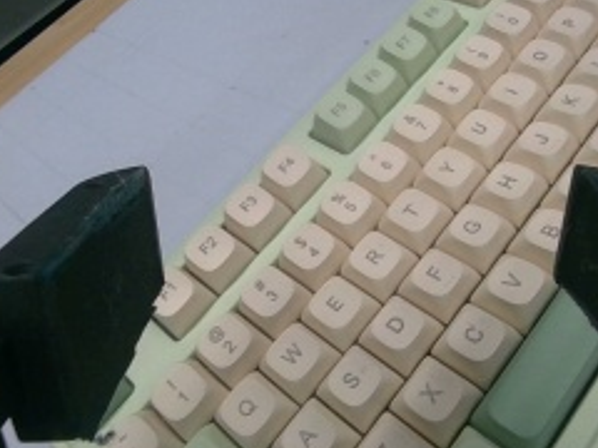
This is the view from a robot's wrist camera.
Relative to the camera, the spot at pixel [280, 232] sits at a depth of 182 millimetres.
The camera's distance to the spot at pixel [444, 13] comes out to 205 millimetres.
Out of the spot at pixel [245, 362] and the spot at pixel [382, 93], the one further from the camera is the spot at pixel [382, 93].
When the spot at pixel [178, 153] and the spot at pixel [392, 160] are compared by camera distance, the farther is the spot at pixel [178, 153].
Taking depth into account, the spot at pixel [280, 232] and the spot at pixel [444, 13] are 107 millimetres apart.
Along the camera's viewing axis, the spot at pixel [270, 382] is 155 millimetres out.
